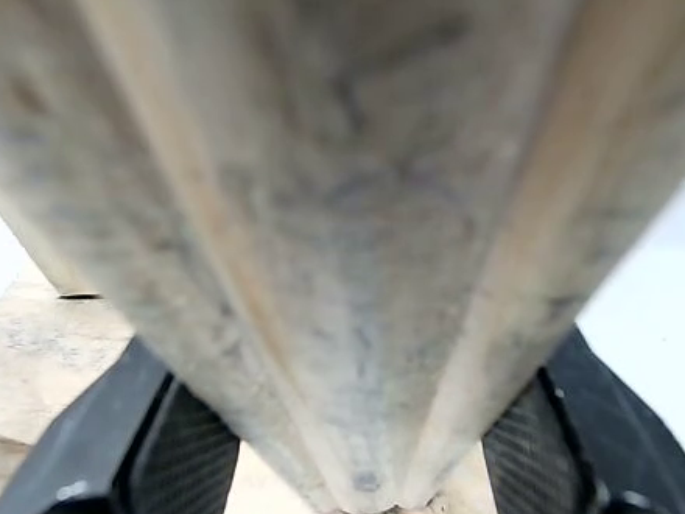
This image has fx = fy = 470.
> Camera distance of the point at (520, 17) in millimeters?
It's roughly 32 millimetres from the lens.
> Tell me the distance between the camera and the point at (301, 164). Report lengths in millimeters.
Its depth is about 39 millimetres.
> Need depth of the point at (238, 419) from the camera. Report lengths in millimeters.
Somewhere near 71 millimetres.
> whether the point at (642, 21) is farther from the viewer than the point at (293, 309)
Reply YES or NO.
NO
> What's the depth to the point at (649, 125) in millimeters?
Approximately 37 millimetres.
